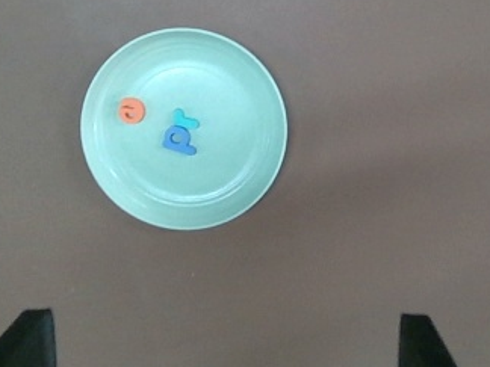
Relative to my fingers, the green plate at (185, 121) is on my left.
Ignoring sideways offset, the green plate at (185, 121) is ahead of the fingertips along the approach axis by 42.7 cm.
